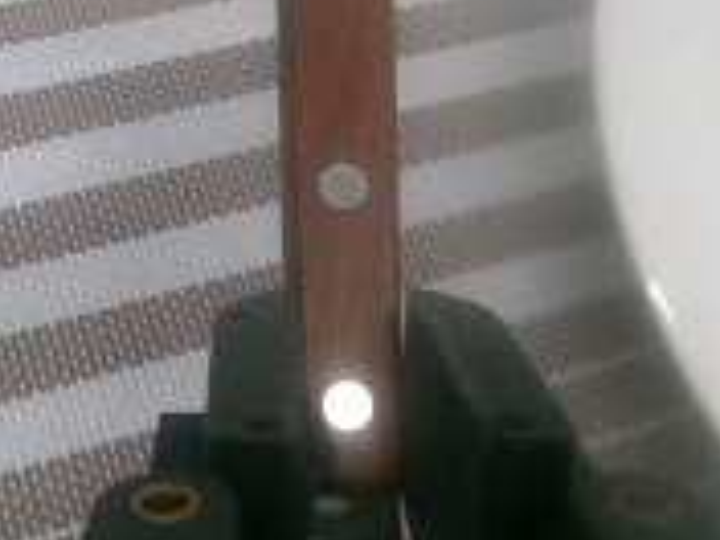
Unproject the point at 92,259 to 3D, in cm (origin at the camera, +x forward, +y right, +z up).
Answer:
(15.2, -4.7, 0.2)

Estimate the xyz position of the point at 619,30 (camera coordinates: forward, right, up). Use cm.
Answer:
(14.9, 4.0, 3.7)

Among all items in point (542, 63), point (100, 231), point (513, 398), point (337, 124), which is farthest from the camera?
point (542, 63)

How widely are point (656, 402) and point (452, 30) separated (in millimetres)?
82

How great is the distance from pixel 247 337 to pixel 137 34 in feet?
0.315

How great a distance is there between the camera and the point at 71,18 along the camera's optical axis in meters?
0.169

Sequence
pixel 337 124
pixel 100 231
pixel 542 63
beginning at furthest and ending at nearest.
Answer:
1. pixel 542 63
2. pixel 100 231
3. pixel 337 124

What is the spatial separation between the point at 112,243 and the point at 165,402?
3.0 cm

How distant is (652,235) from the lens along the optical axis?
0.449 feet

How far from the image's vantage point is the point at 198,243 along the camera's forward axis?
0.157m

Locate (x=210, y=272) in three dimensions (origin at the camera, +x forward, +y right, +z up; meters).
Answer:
(0.155, -0.027, 0.000)

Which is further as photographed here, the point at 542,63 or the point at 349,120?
the point at 542,63

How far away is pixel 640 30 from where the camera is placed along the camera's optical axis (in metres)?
0.152

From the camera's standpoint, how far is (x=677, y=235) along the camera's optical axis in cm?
14.0

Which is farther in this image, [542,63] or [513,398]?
[542,63]

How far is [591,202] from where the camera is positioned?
0.580 ft

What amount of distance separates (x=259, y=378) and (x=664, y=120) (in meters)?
0.090

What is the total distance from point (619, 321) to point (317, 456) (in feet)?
0.293

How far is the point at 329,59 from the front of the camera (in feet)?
0.345

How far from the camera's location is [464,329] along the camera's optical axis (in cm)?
9.6

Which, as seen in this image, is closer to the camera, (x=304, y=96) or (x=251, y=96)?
(x=304, y=96)

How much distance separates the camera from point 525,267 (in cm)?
16.9

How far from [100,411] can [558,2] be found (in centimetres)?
12.4
